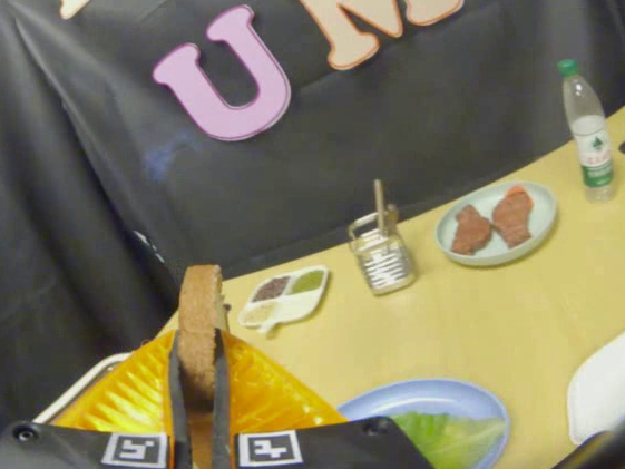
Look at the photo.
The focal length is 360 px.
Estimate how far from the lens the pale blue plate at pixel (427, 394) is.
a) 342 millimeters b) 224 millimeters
a)
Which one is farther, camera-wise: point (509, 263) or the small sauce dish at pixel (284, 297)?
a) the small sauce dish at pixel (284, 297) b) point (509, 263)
a)
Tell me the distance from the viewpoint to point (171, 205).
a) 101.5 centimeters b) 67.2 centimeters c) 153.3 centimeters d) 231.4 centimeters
a)
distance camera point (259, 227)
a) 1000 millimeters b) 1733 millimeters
a)
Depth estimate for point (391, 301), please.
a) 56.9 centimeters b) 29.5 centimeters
a)
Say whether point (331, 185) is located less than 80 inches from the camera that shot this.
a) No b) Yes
b)
